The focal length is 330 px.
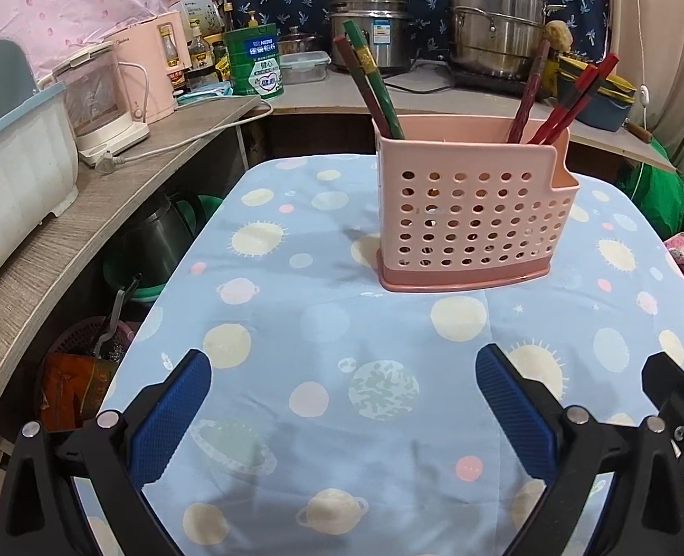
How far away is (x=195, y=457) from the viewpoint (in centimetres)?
19.7

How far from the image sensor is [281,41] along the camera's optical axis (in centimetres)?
85.7

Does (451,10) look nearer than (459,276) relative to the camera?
No

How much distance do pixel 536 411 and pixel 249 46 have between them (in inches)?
30.37

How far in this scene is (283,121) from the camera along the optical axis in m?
0.755

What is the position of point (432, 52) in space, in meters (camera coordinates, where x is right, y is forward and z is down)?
(0.336, 0.943, -0.819)

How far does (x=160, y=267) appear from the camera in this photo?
0.582 meters

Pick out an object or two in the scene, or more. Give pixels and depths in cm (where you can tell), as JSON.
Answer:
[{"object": "kettle", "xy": [103, 100], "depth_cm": 51.0}, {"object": "blue planet-print tablecloth", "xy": [320, 332], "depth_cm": 27.5}, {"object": "pink perforated utensil holder", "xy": [473, 222], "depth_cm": 24.7}, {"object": "grey shelf", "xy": [40, 248]}]

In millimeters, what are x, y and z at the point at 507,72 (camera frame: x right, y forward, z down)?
(432, 634, -520)

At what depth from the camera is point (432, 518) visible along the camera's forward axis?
0.534 ft

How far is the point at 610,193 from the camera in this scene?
408 millimetres

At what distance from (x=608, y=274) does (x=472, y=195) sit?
0.753ft

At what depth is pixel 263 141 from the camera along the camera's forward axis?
796 millimetres

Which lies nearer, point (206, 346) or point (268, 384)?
point (268, 384)

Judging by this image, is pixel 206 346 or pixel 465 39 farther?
pixel 465 39

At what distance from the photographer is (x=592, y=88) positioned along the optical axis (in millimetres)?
137

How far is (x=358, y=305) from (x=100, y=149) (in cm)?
53.1

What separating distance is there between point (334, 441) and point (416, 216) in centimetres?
17.8
